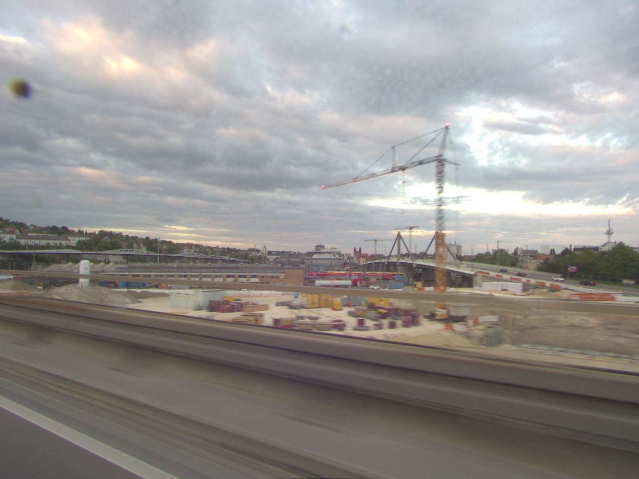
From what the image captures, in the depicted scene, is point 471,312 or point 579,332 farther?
point 471,312

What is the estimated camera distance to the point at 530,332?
7255 cm

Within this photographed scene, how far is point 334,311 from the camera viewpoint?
64678 millimetres

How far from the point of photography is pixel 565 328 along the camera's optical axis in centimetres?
7110

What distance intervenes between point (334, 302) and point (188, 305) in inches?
1212

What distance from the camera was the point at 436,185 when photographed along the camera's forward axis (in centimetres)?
7519

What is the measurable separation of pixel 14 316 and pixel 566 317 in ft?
276

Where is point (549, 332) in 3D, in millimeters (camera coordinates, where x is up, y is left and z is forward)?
(-16299, -41779, 71057)

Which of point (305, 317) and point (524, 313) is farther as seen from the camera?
point (524, 313)

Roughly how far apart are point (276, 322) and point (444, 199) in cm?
4226

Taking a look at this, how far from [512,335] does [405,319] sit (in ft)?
113

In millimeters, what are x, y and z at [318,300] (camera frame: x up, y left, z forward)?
(-10468, 276, 69808)

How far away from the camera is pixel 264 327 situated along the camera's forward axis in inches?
2004

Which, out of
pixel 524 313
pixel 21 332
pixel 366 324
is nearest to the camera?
pixel 21 332

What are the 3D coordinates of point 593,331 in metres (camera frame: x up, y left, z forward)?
(-15.52, -48.26, 68.90)

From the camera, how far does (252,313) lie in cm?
5341

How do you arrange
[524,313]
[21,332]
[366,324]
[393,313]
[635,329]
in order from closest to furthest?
[21,332]
[366,324]
[393,313]
[635,329]
[524,313]

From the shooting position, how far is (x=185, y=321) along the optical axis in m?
50.2

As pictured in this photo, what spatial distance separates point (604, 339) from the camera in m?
66.2

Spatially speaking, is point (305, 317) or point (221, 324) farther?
point (305, 317)

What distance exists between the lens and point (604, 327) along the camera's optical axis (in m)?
68.5

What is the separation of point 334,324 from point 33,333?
45823mm

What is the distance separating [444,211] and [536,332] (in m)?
27.2
